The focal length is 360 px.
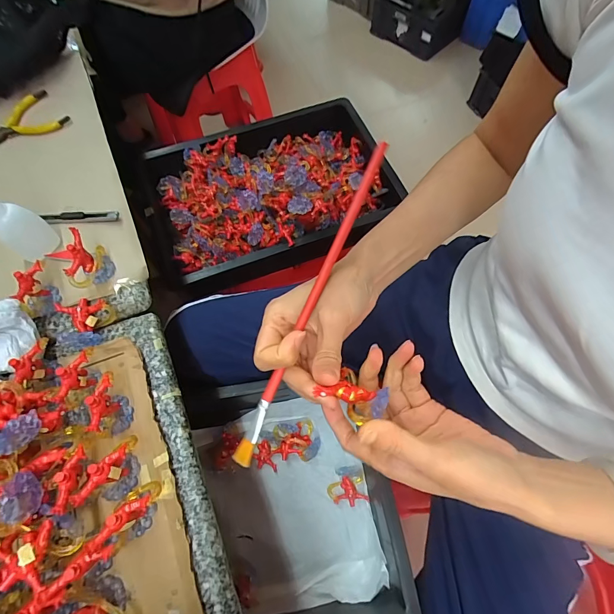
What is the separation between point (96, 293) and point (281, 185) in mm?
353

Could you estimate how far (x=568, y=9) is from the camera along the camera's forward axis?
20.9cm

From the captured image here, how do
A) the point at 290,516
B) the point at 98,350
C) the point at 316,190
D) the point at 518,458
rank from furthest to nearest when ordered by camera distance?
the point at 316,190, the point at 290,516, the point at 98,350, the point at 518,458

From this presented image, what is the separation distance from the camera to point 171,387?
1.151 ft

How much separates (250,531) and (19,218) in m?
0.49

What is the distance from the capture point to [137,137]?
1.38 metres

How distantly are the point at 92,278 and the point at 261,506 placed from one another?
1.272 ft

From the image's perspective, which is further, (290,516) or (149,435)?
(290,516)

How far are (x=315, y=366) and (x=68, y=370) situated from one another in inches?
8.62

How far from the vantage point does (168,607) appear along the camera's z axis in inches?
10.42

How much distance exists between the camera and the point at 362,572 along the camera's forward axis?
473mm

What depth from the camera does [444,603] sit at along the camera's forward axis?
1.359 ft

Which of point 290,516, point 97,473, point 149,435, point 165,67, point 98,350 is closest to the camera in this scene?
point 97,473

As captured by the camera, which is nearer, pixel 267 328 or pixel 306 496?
pixel 267 328

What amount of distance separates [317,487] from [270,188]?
484mm

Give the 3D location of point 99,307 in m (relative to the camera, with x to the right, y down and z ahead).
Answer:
(-0.218, 0.001, 0.372)

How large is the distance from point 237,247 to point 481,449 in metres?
0.48

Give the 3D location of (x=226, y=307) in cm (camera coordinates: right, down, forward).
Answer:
(-11.1, 0.0, 48.7)

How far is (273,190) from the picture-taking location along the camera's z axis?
61.2 centimetres

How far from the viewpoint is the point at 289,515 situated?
511 mm

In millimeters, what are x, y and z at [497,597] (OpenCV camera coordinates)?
(222, 339, 405)

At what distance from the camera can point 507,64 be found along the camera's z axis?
5.106 ft
